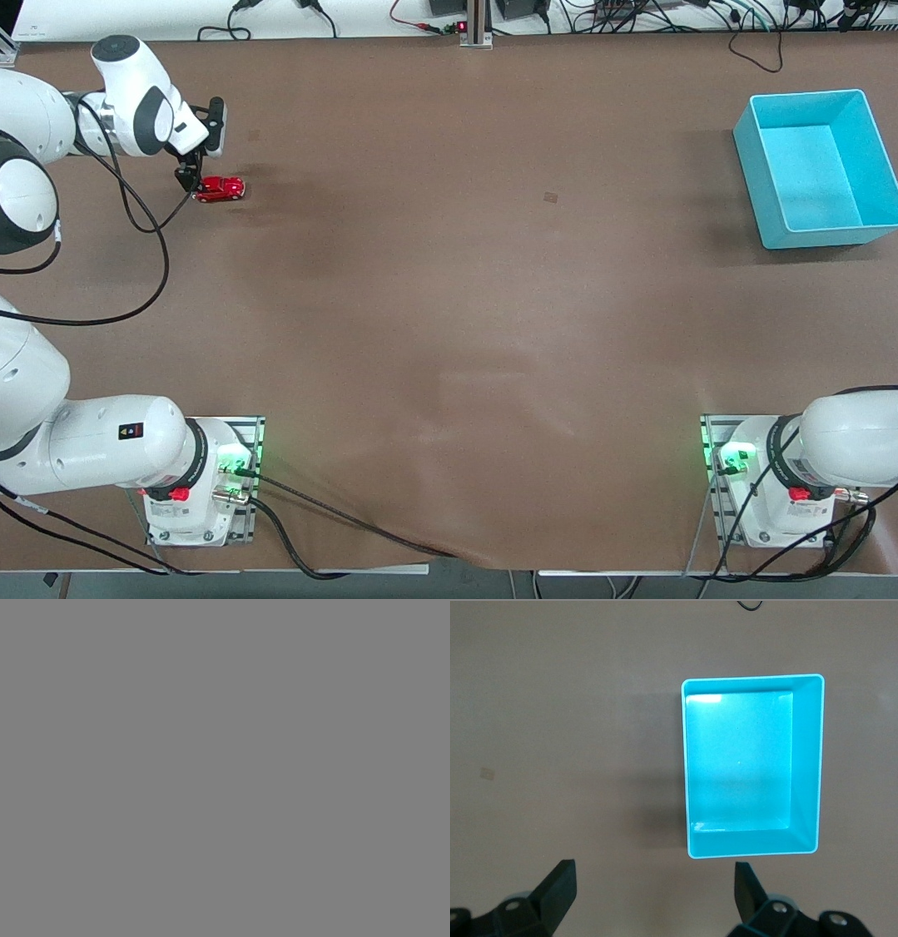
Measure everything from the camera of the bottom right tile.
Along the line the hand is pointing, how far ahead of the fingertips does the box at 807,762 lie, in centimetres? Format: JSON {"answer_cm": 34.7}
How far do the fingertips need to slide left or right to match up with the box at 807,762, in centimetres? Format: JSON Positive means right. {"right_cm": 26.1}
